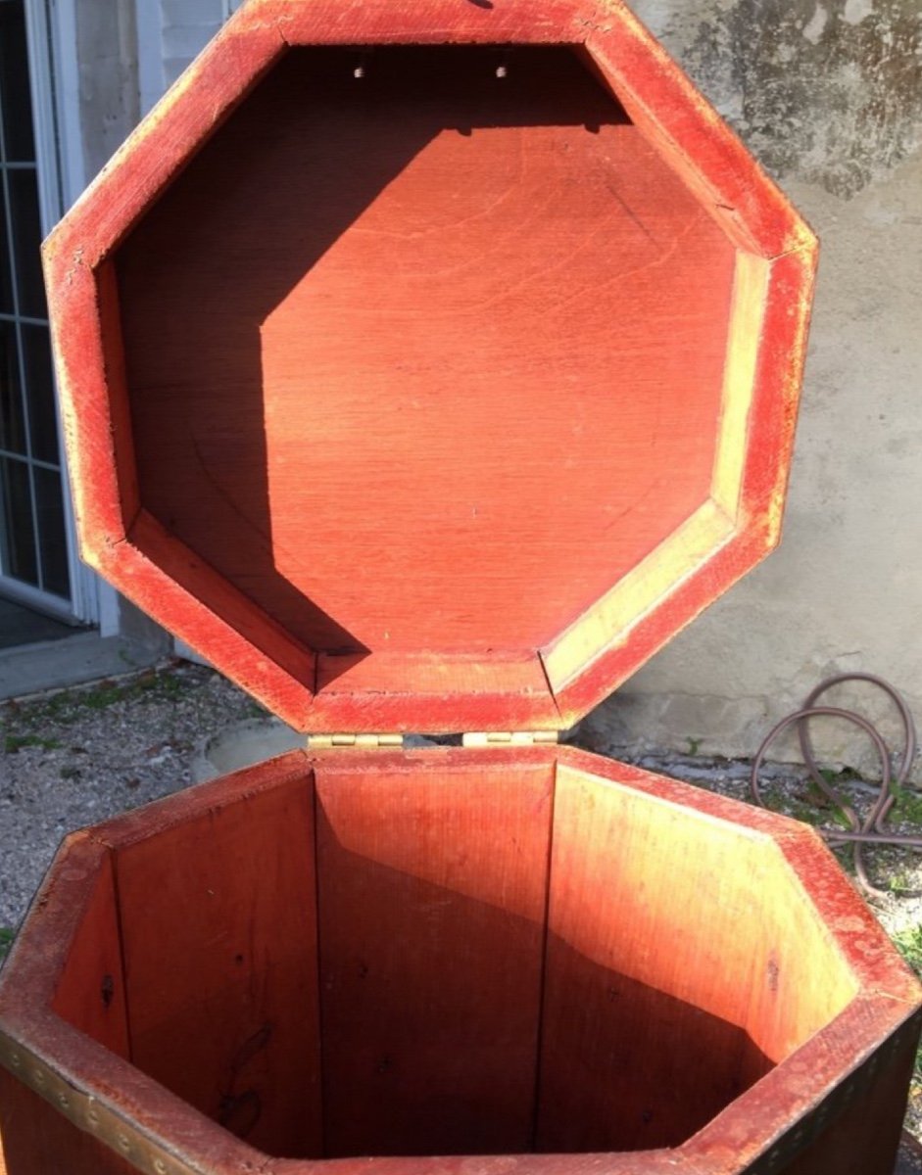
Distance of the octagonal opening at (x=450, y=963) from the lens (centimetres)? approx. 91.3 cm
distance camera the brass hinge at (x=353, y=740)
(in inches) approx. 34.4 in
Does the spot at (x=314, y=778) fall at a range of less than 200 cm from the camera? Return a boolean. true
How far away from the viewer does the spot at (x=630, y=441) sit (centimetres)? approx. 86.1 cm
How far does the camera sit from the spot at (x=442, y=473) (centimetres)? approx. 86.9 cm
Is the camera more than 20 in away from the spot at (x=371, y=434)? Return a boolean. true
